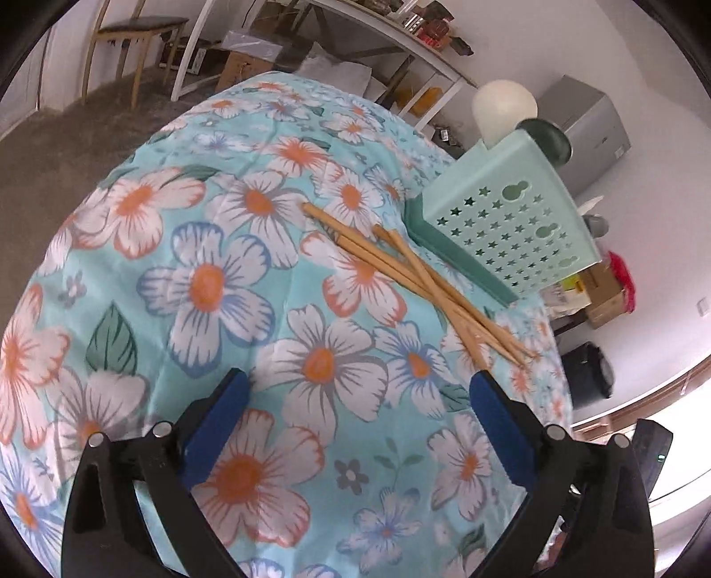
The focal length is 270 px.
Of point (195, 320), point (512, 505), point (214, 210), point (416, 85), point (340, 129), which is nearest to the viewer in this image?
point (195, 320)

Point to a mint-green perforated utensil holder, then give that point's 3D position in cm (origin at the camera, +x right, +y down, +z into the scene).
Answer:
[512, 213], at (13.0, -7.1, 19.3)

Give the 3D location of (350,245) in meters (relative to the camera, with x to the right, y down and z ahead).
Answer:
(-0.003, -0.032, 0.163)

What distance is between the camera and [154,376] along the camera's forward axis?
7.9 centimetres

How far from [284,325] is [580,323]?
186.8 cm

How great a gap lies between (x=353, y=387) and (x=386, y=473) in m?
0.047

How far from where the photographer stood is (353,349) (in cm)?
13.5

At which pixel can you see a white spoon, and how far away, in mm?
(505, 112), 147 mm

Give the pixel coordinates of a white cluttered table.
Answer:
[400, 35]

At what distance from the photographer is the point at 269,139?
175 mm

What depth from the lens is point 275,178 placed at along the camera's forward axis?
0.150 m

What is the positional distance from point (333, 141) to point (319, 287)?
0.154 metres

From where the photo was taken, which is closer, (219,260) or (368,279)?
(219,260)

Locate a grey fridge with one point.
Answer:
[597, 123]

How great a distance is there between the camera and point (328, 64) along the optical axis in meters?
0.961

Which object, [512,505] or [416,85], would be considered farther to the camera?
[416,85]

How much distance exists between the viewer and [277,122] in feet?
0.642

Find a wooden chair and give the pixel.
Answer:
[137,70]

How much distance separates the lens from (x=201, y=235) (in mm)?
110

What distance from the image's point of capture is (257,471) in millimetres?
85

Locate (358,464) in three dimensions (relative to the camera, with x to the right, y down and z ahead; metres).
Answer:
(0.001, 0.074, 0.107)

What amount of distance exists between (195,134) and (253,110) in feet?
0.242

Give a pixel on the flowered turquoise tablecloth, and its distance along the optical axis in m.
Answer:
[201,284], 0.104 m
